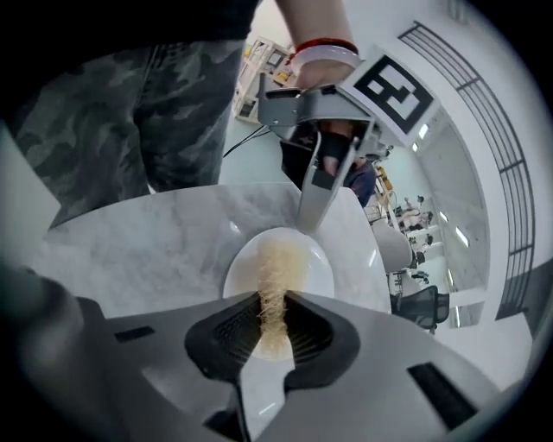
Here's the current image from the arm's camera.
pixel <241, 161> distance from viewpoint = 111.8 cm
pixel <276, 328> observed depth = 9.2 cm
3D dist pixel <276, 328> to pixel <233, 138> = 150.7 cm
depth of pixel <233, 138> = 116.5 cm
pixel <364, 132> depth value = 7.6 cm
closest to lens, pixel <241, 234> or pixel <333, 222> = pixel <241, 234>
